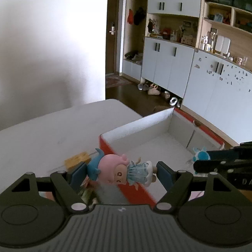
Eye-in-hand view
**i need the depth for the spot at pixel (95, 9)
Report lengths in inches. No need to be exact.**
around 33 inches

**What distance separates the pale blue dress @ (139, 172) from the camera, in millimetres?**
around 116 millimetres

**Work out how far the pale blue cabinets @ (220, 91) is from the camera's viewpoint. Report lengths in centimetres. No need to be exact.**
around 139 centimetres

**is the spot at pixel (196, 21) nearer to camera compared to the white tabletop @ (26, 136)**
no

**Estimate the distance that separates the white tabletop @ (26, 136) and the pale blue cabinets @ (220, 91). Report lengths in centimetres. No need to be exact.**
around 181 centimetres

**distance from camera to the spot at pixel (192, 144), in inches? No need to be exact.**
around 16 inches

